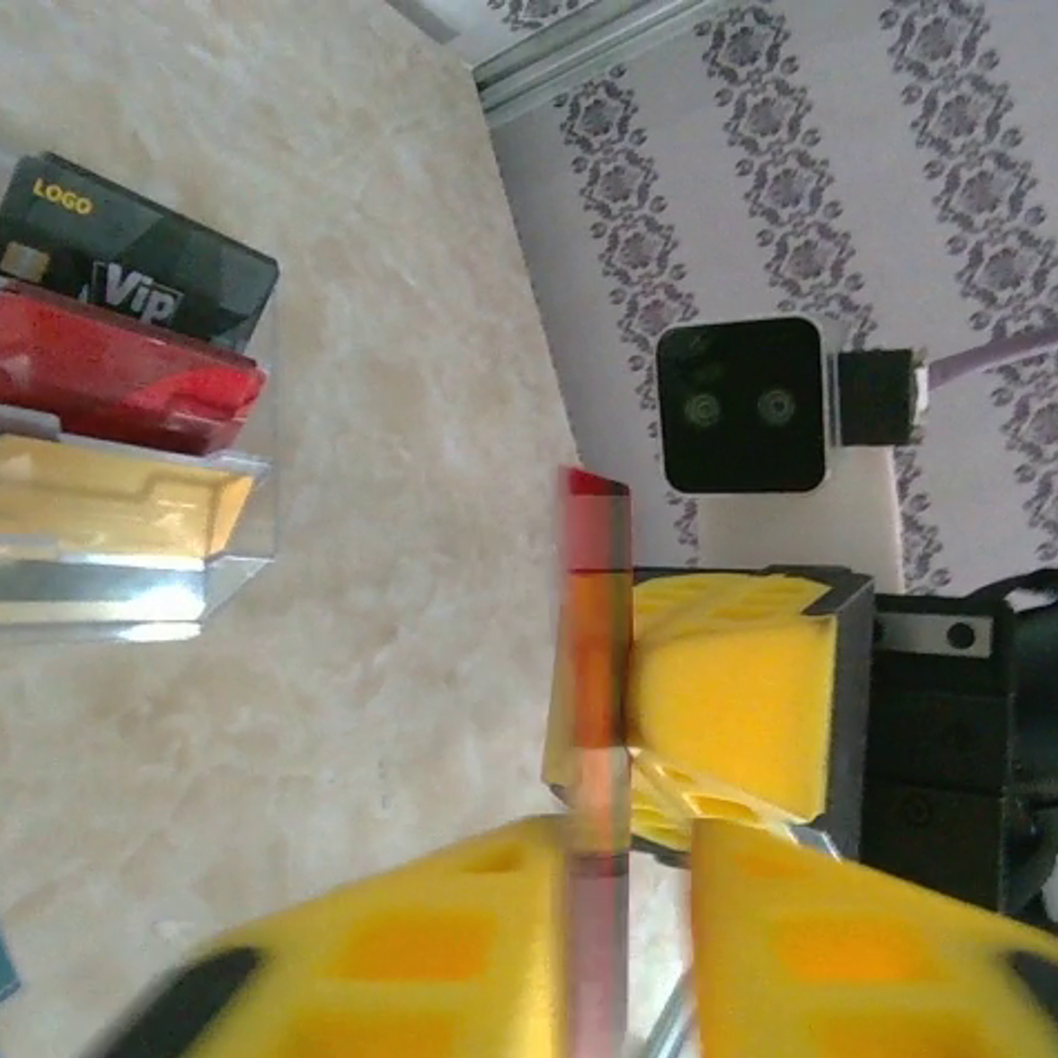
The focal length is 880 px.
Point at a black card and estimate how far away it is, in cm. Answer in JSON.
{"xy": [141, 256], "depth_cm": 25.9}
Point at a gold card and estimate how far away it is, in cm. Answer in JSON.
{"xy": [92, 503], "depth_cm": 25.1}
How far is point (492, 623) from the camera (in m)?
0.507
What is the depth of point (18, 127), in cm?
30.4
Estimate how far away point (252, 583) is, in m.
0.347
